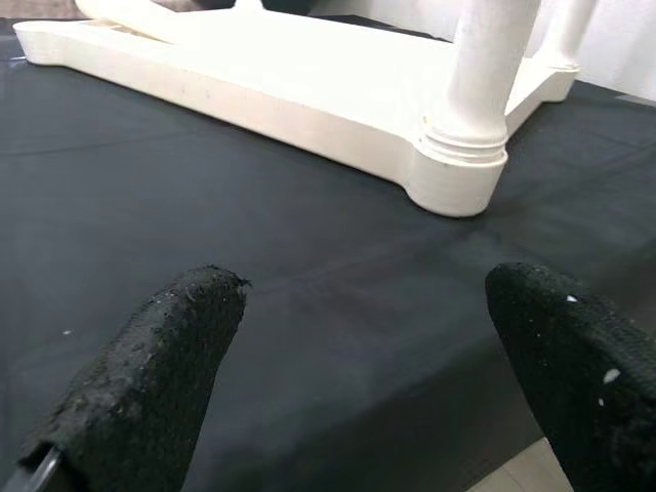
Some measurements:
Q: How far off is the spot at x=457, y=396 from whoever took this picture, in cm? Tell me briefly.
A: Somewhere near 16.6 centimeters.
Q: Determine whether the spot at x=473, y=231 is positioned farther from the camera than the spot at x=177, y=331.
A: yes
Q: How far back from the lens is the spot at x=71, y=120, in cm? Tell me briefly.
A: Roughly 32.0 centimeters.
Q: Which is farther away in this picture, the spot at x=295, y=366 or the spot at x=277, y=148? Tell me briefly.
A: The spot at x=277, y=148, I'd say.
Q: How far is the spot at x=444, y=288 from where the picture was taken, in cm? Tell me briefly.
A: Around 19.6 centimeters.
